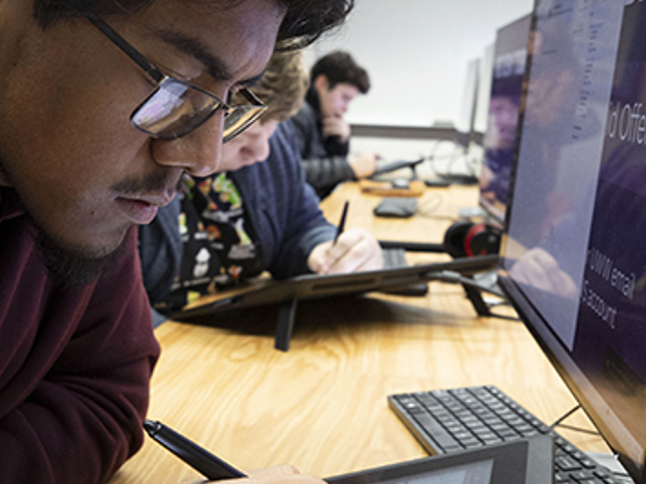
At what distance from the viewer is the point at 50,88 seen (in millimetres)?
672

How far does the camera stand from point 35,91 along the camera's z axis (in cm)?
68

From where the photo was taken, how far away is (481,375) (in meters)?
1.26

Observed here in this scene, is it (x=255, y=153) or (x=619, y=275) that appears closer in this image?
(x=619, y=275)

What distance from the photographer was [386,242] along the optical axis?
2302 millimetres

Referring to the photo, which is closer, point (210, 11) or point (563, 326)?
point (210, 11)

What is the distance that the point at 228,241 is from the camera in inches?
73.2

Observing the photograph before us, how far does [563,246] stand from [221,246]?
1004mm

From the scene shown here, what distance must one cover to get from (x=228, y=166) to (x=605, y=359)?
1071mm

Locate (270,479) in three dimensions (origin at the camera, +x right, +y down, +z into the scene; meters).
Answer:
(-0.03, 0.14, 0.55)

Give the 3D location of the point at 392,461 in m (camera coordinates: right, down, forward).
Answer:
(0.06, 0.21, 0.92)

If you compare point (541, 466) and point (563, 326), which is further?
point (563, 326)

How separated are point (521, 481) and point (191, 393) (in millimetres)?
546

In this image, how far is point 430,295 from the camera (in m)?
1.78

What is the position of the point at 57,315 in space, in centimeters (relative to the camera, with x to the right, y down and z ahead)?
(-26, 7, 88)

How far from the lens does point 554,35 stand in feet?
3.49

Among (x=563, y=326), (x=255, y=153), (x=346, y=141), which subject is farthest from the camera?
(x=346, y=141)

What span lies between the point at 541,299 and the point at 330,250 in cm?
81

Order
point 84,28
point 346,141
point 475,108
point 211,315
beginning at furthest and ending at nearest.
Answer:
point 346,141 > point 475,108 > point 211,315 > point 84,28

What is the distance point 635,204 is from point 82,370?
1.78 feet

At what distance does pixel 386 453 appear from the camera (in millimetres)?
941

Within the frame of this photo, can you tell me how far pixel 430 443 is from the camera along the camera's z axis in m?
0.95

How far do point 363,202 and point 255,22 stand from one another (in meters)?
2.78
